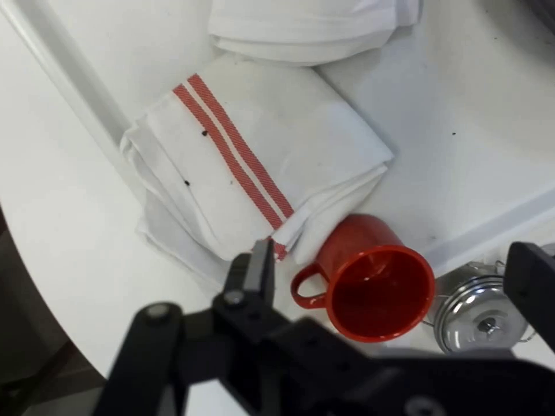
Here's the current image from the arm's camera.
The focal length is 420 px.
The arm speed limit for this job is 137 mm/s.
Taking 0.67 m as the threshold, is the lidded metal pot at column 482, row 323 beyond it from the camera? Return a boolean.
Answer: False
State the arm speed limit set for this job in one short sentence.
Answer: The arm speed limit is 137 mm/s.
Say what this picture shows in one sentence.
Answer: A black gripper is over a white surface holding folded white cloths, one with red stripes, along with a red mug and a shiny metal container with a lid.
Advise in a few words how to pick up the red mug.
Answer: Grip it gently by the handle.
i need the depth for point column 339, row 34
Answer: 0.286 m.
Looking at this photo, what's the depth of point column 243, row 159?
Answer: 0.358 m.
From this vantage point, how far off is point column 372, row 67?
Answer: 0.353 m.
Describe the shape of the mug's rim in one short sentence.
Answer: The mug's rim is round.
